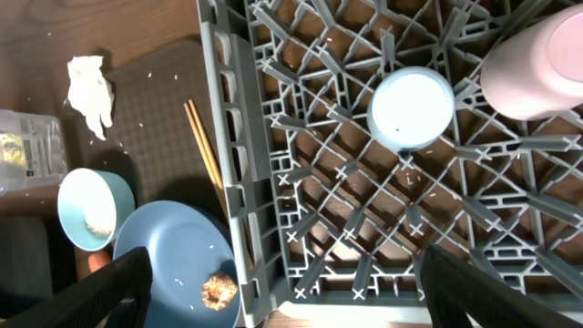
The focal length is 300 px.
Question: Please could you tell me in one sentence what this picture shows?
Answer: It shows a robot gripper's overhead view of a grey dish rack beside a mat with tableware on a wooden table.

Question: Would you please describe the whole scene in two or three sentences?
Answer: A grey dish rack with a lattice base stands on a brown wooden surface, holding a pale round cup or bowl and a pink cup-like item. To its left, a dark mat holds a blue plate with a small piece of food on it, a light blue cup, a pair of thin sticks and a crumpled white item. A clear container and a black object are partly visible at the left edge, and dark gripper fingers show at the bottom.

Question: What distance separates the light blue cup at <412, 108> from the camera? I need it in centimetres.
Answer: Approximately 21 cm.

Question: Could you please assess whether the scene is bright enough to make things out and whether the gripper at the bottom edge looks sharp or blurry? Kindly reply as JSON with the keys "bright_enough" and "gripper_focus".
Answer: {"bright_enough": true, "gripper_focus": "blurry"}

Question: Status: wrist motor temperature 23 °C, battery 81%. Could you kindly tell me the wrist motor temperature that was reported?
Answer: It is 23 °C.

